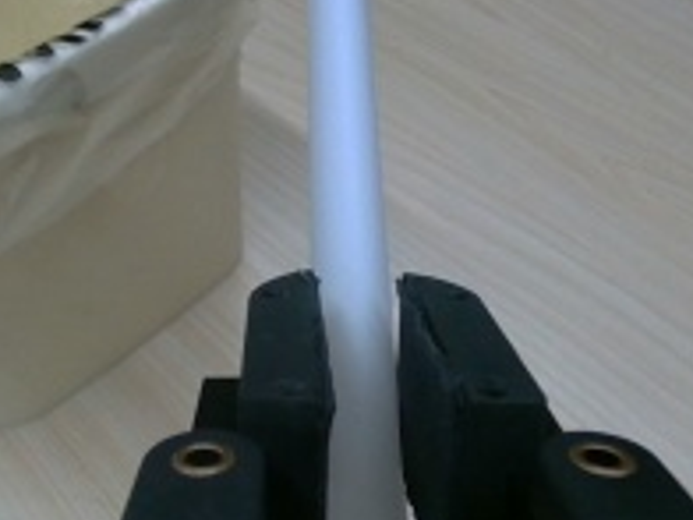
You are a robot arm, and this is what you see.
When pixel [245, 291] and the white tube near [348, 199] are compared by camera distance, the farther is pixel [245, 291].
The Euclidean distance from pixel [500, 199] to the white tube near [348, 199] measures 259 mm.
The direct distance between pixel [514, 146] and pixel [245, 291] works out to 158 mm.
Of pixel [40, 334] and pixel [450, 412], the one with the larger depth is pixel [40, 334].
